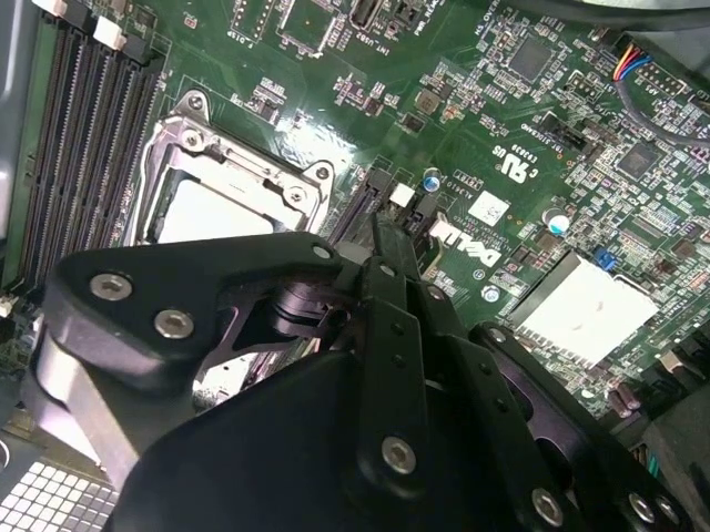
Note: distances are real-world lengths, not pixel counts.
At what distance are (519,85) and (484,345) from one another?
3.85 inches

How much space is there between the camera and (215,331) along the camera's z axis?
0.250ft

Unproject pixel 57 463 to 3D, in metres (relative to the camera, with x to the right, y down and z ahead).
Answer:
(-0.164, 0.112, 0.241)

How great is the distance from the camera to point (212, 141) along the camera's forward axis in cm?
17.2

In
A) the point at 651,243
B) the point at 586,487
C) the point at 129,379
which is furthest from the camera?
the point at 651,243

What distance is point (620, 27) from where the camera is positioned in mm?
142

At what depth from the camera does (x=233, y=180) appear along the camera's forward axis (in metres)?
0.179

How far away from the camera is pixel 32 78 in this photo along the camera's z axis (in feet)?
0.557

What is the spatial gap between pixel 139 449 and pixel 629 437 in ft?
0.765

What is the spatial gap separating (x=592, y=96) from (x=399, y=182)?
0.250 ft

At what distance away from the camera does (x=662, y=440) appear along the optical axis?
7.55 inches

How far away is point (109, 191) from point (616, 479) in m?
0.205

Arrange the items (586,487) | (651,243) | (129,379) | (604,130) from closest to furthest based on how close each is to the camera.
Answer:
(129,379) → (586,487) → (604,130) → (651,243)

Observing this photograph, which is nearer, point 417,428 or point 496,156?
point 417,428

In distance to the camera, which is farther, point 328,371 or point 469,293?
point 469,293

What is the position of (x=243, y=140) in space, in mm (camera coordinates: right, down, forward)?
(-44, -49, 176)

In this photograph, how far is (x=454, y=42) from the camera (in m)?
0.153

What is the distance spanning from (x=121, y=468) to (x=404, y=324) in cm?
6.1

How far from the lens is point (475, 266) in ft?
0.644

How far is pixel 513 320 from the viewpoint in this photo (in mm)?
205

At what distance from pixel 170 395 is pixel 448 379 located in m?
0.058

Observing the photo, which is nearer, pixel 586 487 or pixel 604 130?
pixel 586 487

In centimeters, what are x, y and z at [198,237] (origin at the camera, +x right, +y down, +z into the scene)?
(-6.8, -1.1, 19.3)
